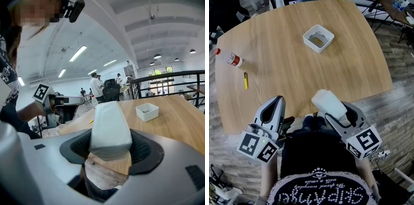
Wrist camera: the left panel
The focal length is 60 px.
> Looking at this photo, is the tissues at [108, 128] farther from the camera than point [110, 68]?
No
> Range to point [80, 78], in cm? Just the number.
567.0
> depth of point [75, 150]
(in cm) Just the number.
5.4
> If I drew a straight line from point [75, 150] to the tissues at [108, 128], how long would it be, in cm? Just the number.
4.9
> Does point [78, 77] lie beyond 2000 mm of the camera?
Yes
